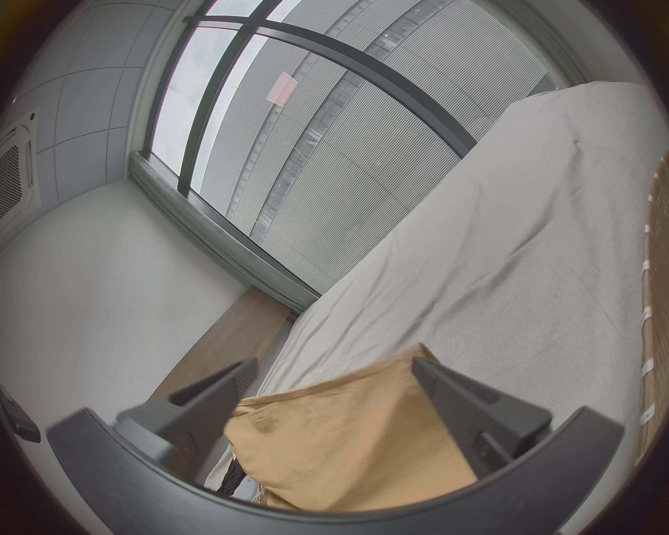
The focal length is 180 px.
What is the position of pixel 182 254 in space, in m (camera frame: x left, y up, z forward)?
(1.243, 0.113, 1.205)

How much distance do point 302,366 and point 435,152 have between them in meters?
1.208

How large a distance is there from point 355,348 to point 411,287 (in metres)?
0.207

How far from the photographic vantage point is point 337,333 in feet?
1.966

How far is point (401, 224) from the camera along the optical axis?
84.2 cm

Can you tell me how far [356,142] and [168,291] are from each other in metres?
1.544

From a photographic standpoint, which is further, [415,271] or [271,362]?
[271,362]

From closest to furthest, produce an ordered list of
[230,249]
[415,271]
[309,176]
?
[415,271] < [309,176] < [230,249]

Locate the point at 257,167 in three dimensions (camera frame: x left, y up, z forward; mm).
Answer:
(526, 690, 1080)

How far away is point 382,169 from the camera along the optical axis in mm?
906

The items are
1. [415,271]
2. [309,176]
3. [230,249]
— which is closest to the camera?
[415,271]

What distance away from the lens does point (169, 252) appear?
1.134 m

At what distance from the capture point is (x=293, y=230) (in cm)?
124.5

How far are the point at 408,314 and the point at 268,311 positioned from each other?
1.202 metres

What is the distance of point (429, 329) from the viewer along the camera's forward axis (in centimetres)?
27.9

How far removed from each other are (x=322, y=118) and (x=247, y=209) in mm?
833

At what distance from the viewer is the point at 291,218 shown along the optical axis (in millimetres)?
1206

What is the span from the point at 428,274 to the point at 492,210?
0.673ft

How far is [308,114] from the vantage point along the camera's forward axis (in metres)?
0.842

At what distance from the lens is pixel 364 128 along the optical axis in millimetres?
822

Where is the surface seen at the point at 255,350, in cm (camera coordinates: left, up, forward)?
(51.9, -54.1, 107.6)

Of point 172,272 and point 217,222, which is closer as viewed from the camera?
point 172,272

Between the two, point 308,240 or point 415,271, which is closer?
point 415,271
